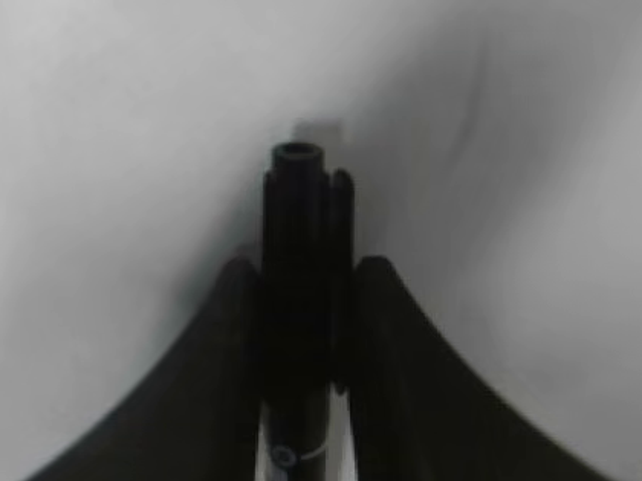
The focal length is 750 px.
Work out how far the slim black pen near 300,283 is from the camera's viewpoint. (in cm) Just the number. 11.8
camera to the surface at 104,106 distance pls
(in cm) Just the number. 12.1
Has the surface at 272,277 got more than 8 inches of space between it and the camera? no
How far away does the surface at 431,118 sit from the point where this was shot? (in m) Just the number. 0.123
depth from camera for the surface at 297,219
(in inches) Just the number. 4.5
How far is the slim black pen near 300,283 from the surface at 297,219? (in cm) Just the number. 1.1
